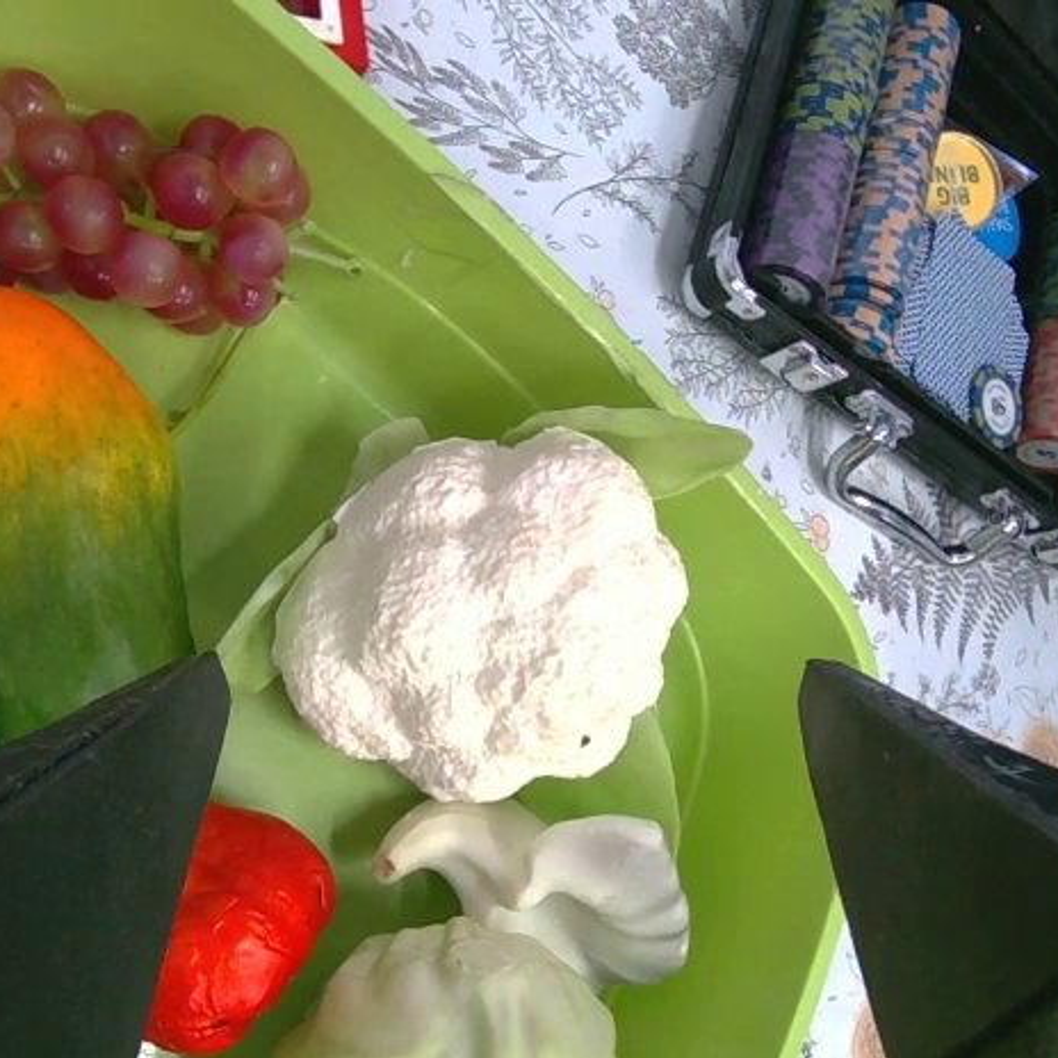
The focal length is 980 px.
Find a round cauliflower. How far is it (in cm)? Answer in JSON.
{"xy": [479, 609], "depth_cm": 24.2}
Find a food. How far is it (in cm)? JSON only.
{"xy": [17, 422], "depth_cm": 21.1}
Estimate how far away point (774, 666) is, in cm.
34.1
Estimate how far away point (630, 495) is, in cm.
25.6
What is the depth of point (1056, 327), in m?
0.484
